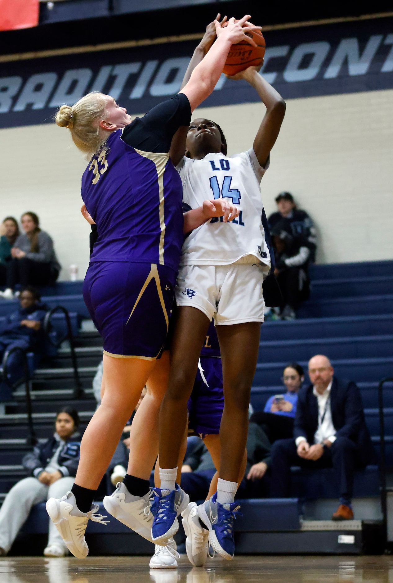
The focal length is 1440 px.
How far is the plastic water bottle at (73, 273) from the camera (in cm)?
2069.5
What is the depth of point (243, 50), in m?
6.612
